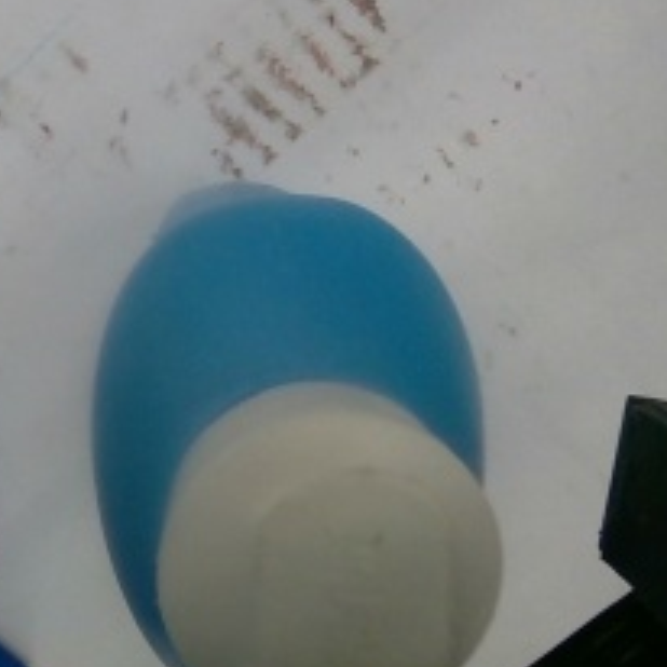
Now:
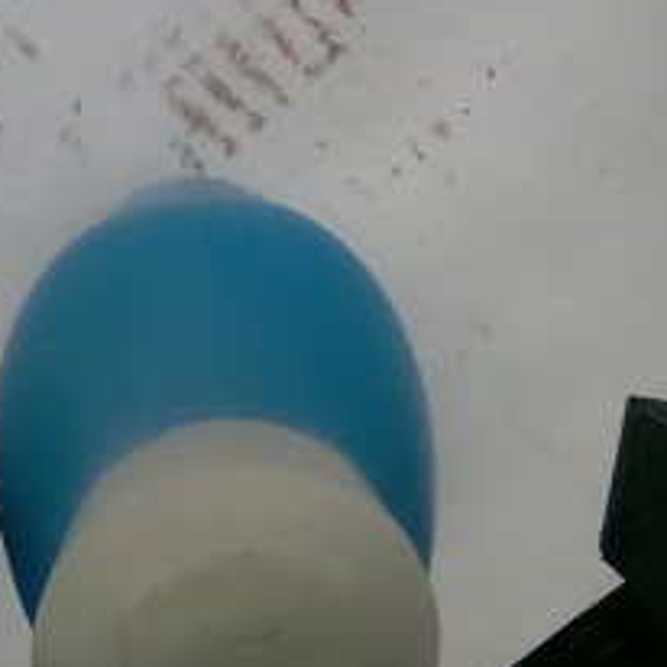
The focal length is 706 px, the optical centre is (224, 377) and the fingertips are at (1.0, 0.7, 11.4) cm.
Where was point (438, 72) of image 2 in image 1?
[467, 85]
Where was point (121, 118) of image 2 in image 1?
[165, 127]
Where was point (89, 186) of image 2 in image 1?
[134, 191]
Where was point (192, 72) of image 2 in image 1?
[233, 85]
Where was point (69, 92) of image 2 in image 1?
[116, 103]
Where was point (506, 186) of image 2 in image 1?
[532, 193]
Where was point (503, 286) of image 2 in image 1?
[528, 289]
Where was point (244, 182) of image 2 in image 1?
[284, 187]
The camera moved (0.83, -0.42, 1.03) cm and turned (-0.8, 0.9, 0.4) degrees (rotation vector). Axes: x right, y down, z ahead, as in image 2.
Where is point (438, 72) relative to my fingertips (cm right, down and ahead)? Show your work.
Match in image 1: (467, 85)
Lens distortion: small
Corrected for the turn = (467, 85) rotated by (0.8, -0.9, -0.4) degrees = (454, 73)
Parallax in x = 454 - 438 = 16 px
Pixels from centre = 454 - 224 = 230 px
Depth = (focal length · move right - pixels from centre · move ahead) / parallax = (706 · 0.83 - 230 · 1.03) / 16 = (585.98 - 236.9) / 16 = 349.08 / 16 = 21.8 cm
Right of the camera = (x - centre x) · depth / focal length = (438 - 224) · 21.8 / 706 = 6.6 cm
Down from the camera = (y - centre y) · depth / focal length = (72 - 377) · 21.8 / 706 = -9.4 cm
Offset = (right, down, depth) - fingertips = (6.6, -9.4, 21.8) - (1.0, 0.7, 11.4) = (5.6, -10.1, 10.4) cm
Between the fingers? no
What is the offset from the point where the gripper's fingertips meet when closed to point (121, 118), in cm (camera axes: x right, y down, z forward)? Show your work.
Match in image 1: (165, 127)
Lens distortion: small
Corrected for the turn = (165, 127) rotated by (0.8, -0.9, -0.4) degrees = (152, 116)
Parallax in x = 152 - 121 = 31 px
Pixels from centre = 152 - 224 = -72 px
Depth = (focal length · move right - pixels from centre · move ahead) / parallax = (706 · 0.83 - (-72) · 1.03) / 31 = (585.98 - (-74.16)) / 31 = 660.14 / 31 = 21.3 cm
Right of the camera = (x - centre x) · depth / focal length = (121 - 224) · 21.3 / 706 = -3.1 cm
Down from the camera = (y - centre y) · depth / focal length = (118 - 377) · 21.3 / 706 = -7.8 cm
Offset = (right, down, depth) - fingertips = (-3.1, -7.8, 21.3) - (1.0, 0.7, 11.4) = (-4.1, -8.5, 9.9) cm
Between the fingers? no
